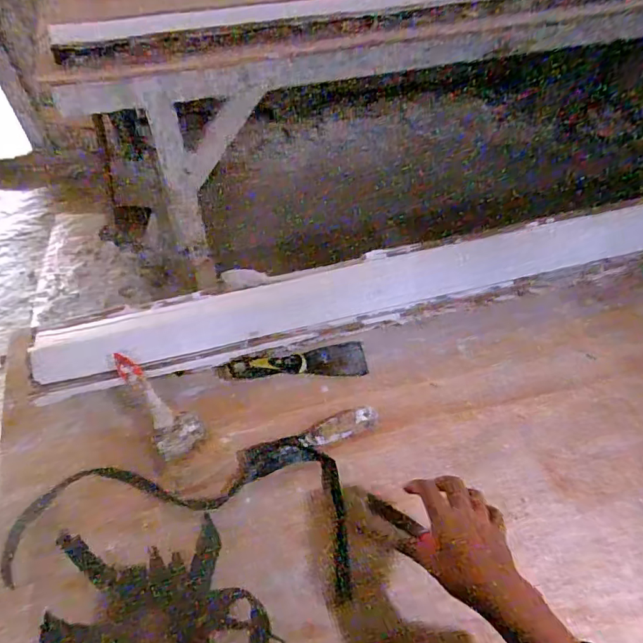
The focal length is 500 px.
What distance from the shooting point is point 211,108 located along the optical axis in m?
1.44

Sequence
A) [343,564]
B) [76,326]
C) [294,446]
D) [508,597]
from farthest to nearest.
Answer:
1. [76,326]
2. [294,446]
3. [343,564]
4. [508,597]

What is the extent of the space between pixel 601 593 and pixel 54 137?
7.596ft

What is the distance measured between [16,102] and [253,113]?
1261 millimetres

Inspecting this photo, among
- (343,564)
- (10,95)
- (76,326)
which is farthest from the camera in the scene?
(10,95)

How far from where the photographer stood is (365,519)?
0.55 metres

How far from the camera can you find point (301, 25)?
1437 mm

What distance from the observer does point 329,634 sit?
492mm

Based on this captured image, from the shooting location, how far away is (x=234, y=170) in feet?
4.90

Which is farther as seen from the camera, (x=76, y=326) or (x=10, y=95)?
(x=10, y=95)

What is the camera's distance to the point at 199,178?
1514 millimetres

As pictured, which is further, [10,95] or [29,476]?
[10,95]

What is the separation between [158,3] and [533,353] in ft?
6.00

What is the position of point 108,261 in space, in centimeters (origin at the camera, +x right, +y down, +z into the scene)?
(-87.9, -23.9, 201.3)

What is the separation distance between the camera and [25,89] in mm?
1989

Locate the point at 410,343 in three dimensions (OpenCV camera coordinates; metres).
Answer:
(0.126, 0.034, 0.722)

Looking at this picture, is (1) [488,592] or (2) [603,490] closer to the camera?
(1) [488,592]

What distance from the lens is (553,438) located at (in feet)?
2.13

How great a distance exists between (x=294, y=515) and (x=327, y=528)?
41 mm

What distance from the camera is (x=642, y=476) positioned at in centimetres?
62.8

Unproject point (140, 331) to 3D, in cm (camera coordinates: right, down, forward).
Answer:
(-25.0, 1.5, 66.8)

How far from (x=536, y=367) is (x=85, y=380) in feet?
2.03

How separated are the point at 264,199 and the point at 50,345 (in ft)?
3.20
